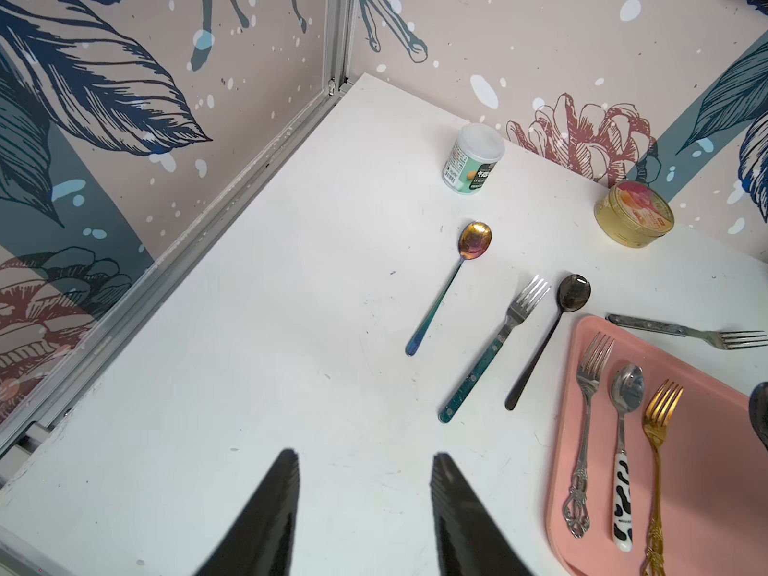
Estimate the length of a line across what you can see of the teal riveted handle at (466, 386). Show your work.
Actual size ≈ 12.2 cm
Endpoints: (441, 421), (503, 337)
Size in pixels = √((503 - 441)² + (421 - 337)²) = 104 px
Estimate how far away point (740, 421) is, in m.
0.394
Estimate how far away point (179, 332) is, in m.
0.332
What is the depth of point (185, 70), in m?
0.337
